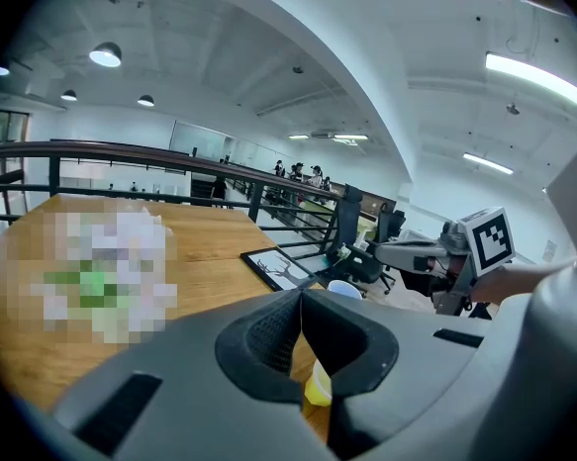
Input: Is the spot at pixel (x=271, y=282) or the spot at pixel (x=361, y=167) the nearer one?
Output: Comparing how far the spot at pixel (x=271, y=282) and the spot at pixel (x=361, y=167) are from the camera, the nearer is the spot at pixel (x=271, y=282).
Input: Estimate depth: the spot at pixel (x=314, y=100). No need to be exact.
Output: The distance between the lens and the spot at pixel (x=314, y=100) is 3.3 metres.
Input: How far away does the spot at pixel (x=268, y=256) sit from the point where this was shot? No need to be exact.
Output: The spot at pixel (x=268, y=256) lies at roughly 0.5 metres from the camera.
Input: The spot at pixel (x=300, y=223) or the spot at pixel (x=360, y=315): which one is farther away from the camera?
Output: Comparing how far the spot at pixel (x=300, y=223) and the spot at pixel (x=360, y=315) are from the camera, the farther is the spot at pixel (x=300, y=223).
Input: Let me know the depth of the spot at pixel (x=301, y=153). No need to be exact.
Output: From where the picture was taken, the spot at pixel (x=301, y=153) is about 5.7 metres away.
